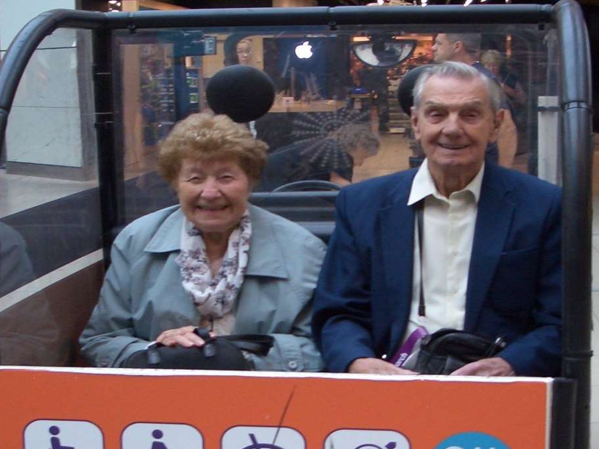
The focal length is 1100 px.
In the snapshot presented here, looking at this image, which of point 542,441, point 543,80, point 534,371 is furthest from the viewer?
point 543,80

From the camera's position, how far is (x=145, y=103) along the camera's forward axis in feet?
11.4

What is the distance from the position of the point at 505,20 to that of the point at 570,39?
695mm

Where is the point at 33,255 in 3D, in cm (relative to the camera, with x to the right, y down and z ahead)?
(-67, 8, 273)

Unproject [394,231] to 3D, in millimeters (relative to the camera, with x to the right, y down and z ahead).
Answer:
(227, 17, 2656)

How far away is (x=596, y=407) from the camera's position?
15.4ft

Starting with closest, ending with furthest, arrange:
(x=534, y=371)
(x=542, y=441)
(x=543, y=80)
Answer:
(x=542, y=441) < (x=534, y=371) < (x=543, y=80)

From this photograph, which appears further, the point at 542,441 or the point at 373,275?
the point at 373,275

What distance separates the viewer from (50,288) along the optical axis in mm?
2845

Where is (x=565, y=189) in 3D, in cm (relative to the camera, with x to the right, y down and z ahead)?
(51, -7, 214)

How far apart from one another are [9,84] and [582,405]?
4.62ft

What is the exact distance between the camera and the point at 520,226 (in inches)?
101

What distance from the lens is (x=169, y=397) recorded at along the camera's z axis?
2.15 metres

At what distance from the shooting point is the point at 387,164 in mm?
3342

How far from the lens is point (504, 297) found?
2573 mm

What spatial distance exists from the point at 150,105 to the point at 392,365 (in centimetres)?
135

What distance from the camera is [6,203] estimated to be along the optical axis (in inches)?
100

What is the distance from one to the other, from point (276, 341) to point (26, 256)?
654mm

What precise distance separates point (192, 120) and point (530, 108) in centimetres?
96

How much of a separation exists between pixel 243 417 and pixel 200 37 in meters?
1.52

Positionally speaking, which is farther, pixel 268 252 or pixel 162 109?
pixel 162 109

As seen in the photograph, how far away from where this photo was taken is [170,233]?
2883mm
